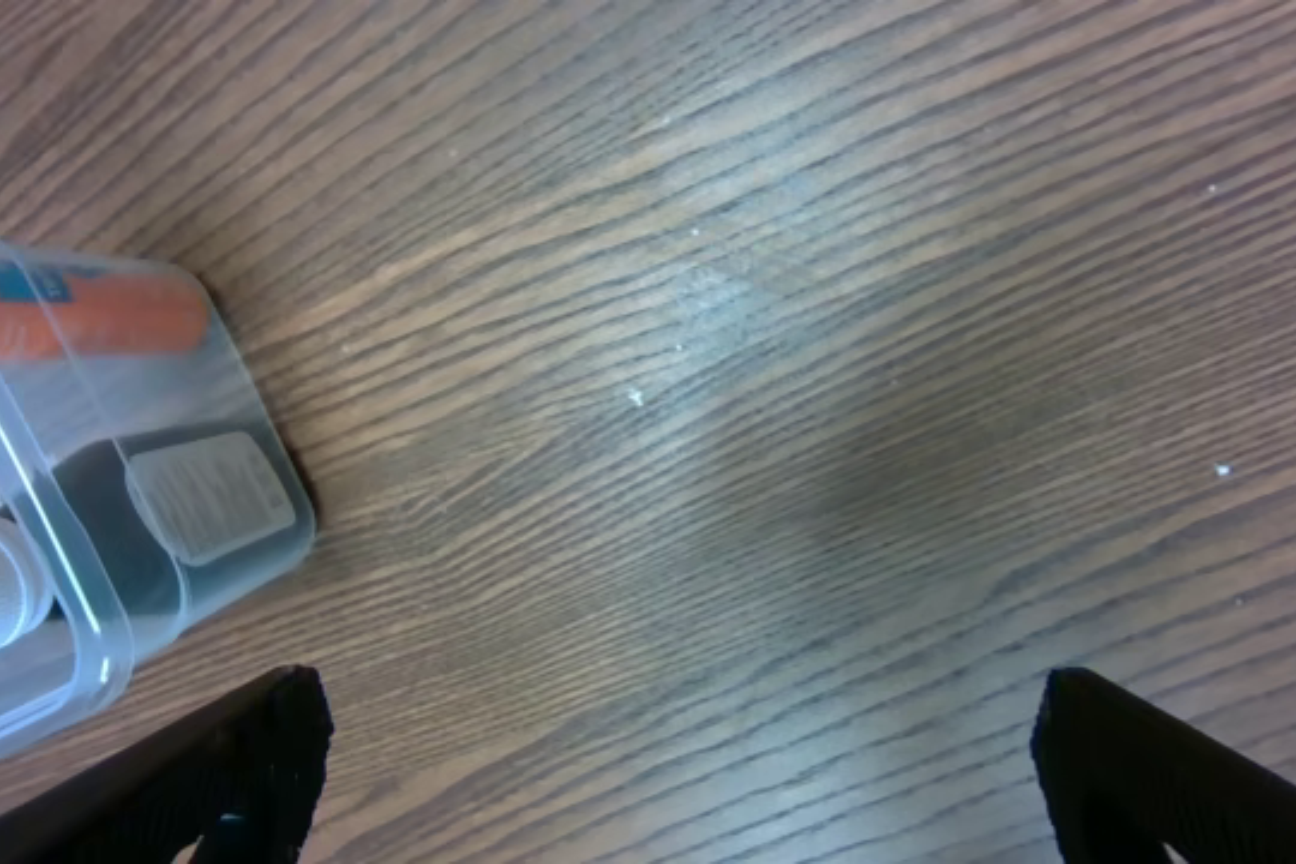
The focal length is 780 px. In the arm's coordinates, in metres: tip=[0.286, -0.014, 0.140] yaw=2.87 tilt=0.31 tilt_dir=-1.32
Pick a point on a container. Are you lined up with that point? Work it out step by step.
Container: pixel (109, 500)
Where the gripper would land: (748, 465)
Error right in the picture ≈ -0.153 m
Error up in the picture ≈ 0.000 m
Picture right, in the arm's axes = (cos(yaw), sin(yaw)) = (cos(2.87), sin(2.87)) = (-0.963, 0.268)
Picture up, in the arm's axes = (-sin(yaw), cos(yaw)) = (-0.268, -0.963)
Move = error right × picture right + error up × picture up = -0.153 × (-0.963, 0.268) + 0.000 × (-0.268, -0.963) = (0.147, -0.041) m
Goal = tip + move = (0.286, -0.014) + (0.147, -0.041) = (0.433, -0.055) m
Distance to move = √(0.147² + (-0.041)²) = 0.153 m
Lined up (within 0.02 m)? 0.153 ≥ 0.02, so no
